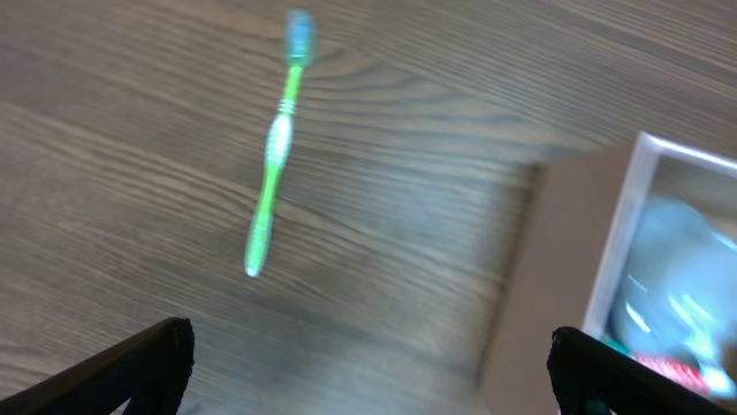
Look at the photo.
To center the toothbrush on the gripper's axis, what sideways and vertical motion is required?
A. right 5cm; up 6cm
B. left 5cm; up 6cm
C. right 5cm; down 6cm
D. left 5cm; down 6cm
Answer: B. left 5cm; up 6cm
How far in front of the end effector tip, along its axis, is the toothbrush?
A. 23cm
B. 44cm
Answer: A. 23cm
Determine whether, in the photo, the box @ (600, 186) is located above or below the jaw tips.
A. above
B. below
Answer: A. above
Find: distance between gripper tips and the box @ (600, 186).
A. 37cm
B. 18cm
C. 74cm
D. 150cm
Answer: B. 18cm
